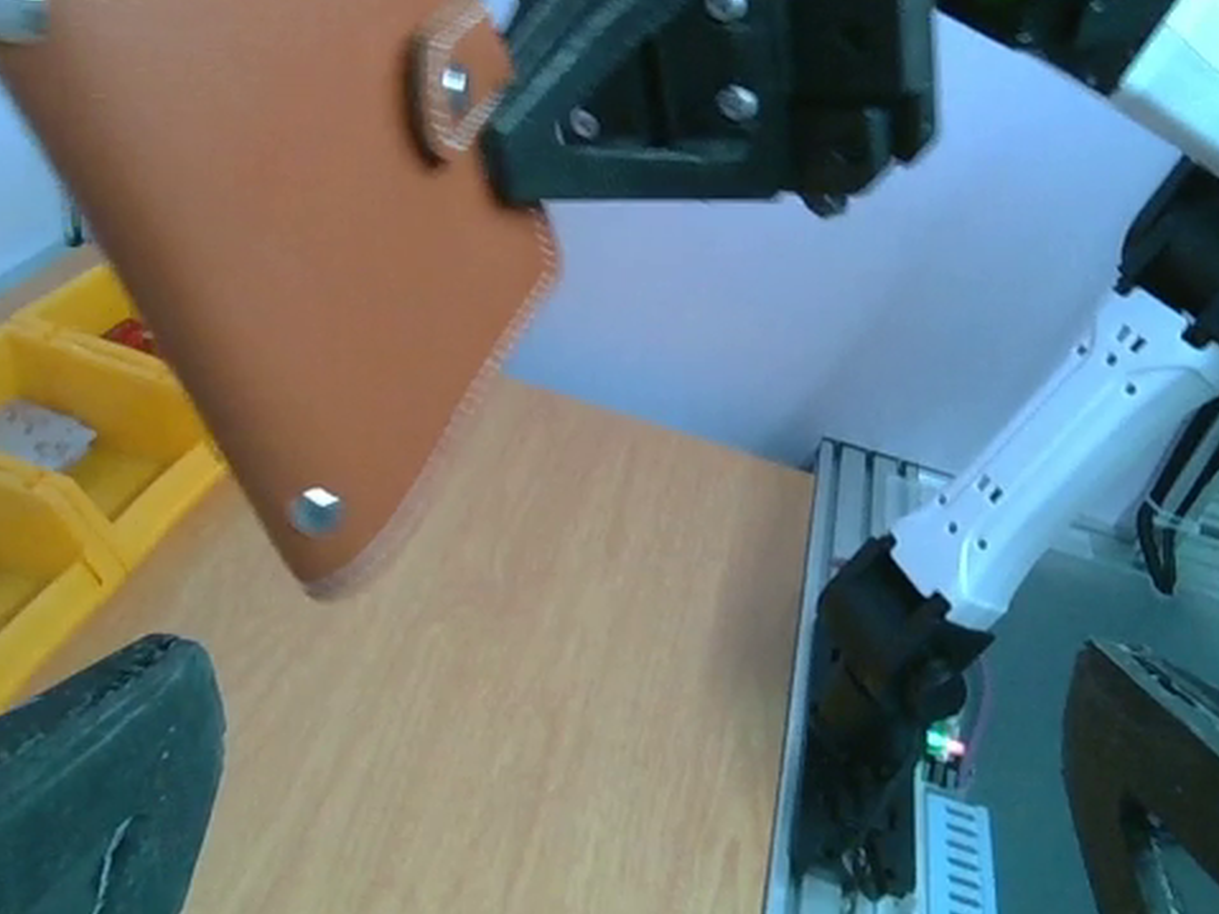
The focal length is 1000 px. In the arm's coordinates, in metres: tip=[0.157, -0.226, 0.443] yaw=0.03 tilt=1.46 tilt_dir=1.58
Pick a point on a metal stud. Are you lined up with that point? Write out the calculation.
Metal stud: at (6, 6)
Spot straight below the gripper: below the picture
Gap right in the picture: about -0.071 m
Gap up in the picture: about 0.033 m
Picture right, in the arm's axes = (cos(yaw), sin(yaw)) = (cos(0.03), sin(0.03)) = (1.000, 0.030)
Picture up, in the arm's axes = (-sin(yaw), cos(yaw)) = (-0.030, 1.000)
Move = gap right * picture right + gap up * picture up = -0.071 * (1.000, 0.030) + 0.033 * (-0.030, 1.000) = (-0.072, 0.031) m
Target = tip + move = (0.157, -0.226) + (-0.072, 0.031) = (0.085, -0.195) m
Length of the move = sqrt((-0.072)^2 + 0.031^2) = 0.078 m
Lined up (within 0.02 m)? 0.078 >= 0.02, so no
